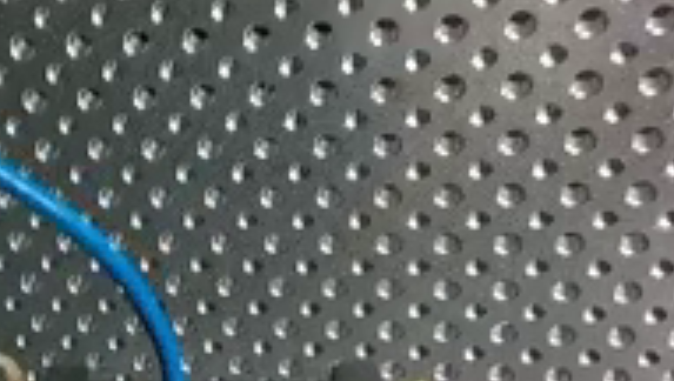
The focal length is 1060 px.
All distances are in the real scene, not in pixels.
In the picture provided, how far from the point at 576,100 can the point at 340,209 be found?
85mm

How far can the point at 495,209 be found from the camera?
37.2cm

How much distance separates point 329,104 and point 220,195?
0.182ft

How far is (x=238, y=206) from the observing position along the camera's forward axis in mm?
379

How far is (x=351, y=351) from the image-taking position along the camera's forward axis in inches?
16.18

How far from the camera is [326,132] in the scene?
1.184 ft

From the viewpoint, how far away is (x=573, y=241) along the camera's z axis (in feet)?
1.250

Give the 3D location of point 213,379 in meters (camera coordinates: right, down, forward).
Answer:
(-0.050, 0.077, 0.425)

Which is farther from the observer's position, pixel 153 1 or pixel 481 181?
pixel 481 181

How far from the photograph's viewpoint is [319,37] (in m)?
0.347

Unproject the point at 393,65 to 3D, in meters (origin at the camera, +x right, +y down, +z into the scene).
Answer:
(0.017, -0.039, 0.347)

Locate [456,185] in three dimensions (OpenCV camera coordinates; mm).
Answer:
(40, -1, 369)

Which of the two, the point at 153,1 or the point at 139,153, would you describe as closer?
the point at 153,1

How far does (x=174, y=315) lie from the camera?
40.9 centimetres

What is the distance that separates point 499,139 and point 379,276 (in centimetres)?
6.8

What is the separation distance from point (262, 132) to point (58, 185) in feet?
0.262

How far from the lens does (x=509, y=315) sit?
396 millimetres

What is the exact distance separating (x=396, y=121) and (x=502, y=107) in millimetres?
33

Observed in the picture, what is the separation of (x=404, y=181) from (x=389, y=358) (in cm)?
7.9

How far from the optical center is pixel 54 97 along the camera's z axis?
1.182 ft
